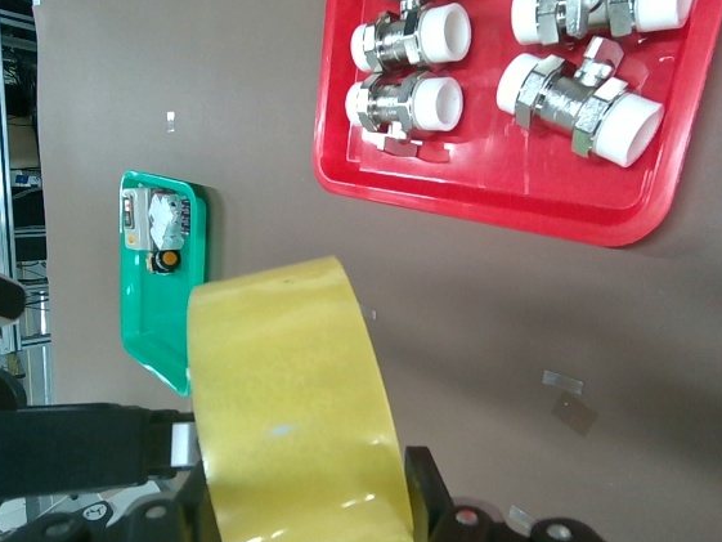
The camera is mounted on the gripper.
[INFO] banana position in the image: banana not found
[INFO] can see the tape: YES
